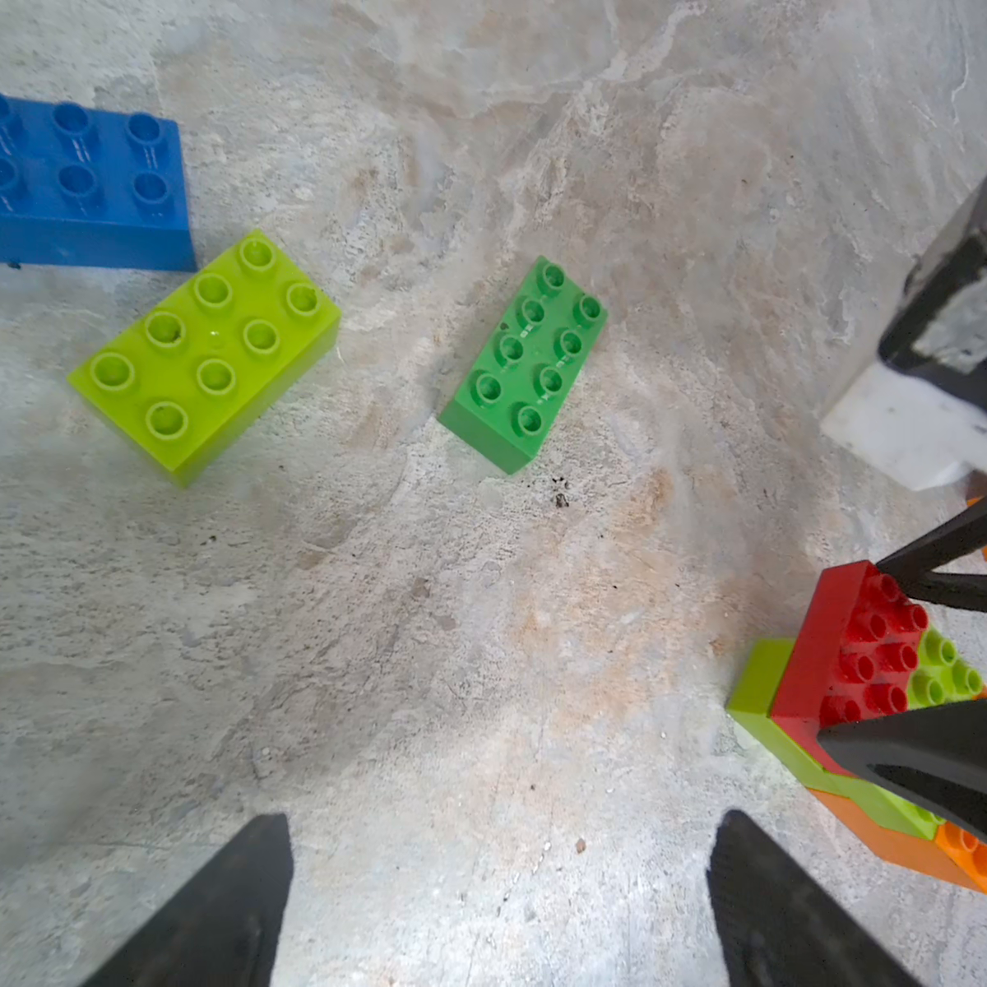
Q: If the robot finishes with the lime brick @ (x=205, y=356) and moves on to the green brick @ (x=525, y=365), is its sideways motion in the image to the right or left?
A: right
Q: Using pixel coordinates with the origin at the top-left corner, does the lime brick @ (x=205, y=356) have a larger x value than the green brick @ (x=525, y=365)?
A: no
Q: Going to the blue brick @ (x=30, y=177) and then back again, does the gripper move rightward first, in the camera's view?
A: no
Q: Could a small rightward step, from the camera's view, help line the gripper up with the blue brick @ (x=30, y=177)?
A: no
